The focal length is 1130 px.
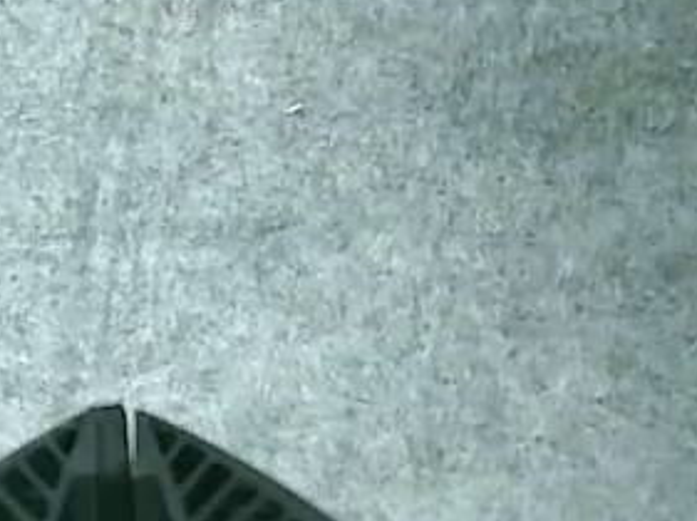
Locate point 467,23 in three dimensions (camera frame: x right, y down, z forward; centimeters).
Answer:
(2.4, -4.8, 23.3)

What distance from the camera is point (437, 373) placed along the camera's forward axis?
0.249m

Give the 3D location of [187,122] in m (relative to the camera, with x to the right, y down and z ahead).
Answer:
(-0.033, -0.028, 0.230)

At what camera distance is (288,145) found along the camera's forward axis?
0.233 m

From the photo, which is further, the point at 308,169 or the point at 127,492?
the point at 308,169

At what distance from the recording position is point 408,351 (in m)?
0.247

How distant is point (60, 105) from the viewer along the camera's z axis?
22.9 centimetres

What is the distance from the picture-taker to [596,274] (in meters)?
0.248

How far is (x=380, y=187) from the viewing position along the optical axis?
9.33 inches

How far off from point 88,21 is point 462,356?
0.106m

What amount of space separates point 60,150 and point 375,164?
66 mm

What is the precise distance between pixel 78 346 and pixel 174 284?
0.025 meters

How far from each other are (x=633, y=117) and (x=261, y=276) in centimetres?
8.3

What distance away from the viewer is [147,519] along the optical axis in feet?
0.393

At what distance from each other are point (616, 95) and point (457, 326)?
58 mm

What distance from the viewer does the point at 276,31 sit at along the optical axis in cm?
22.9

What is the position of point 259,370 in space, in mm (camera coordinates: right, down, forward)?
(-19, 24, 243)

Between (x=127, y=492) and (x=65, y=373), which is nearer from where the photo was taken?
(x=127, y=492)

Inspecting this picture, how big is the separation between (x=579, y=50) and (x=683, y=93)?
2.5cm

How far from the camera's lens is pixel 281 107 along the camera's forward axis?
9.09 inches
